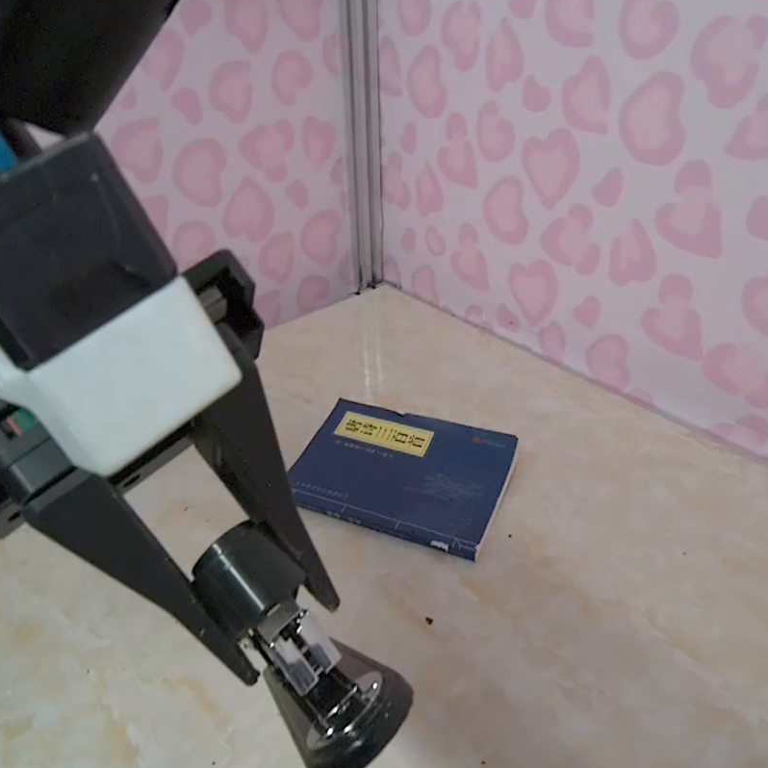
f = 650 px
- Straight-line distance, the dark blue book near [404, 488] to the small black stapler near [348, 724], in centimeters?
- About 38.0cm, straight-line.
